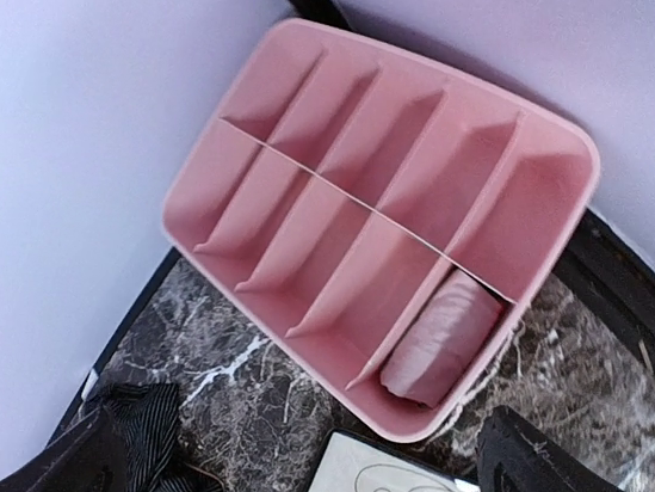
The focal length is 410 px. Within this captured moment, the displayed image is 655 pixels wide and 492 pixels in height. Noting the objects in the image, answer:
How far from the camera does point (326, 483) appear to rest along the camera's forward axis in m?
0.323

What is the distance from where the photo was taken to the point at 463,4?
22.9 cm

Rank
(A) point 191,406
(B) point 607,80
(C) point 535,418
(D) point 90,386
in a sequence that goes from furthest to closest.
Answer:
1. (D) point 90,386
2. (A) point 191,406
3. (C) point 535,418
4. (B) point 607,80

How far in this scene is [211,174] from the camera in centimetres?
36.7

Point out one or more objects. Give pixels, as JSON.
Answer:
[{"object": "organizer", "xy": [286, 201]}]

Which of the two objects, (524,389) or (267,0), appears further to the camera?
(267,0)

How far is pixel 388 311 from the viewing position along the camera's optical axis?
0.337m

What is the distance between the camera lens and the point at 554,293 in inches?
11.41

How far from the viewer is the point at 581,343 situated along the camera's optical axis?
10.74 inches

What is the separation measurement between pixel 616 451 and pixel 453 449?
0.138 m

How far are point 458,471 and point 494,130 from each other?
0.273 metres

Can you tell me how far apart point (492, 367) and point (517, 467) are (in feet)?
0.819

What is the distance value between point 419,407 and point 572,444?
134 millimetres

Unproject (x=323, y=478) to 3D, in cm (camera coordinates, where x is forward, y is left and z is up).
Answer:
(32.4, 0.0, -20.6)

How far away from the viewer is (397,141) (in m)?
0.339

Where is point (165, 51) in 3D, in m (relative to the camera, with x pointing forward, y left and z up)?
(0.313, 0.141, 0.172)

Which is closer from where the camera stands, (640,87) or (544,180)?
(640,87)

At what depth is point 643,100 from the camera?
16.5cm
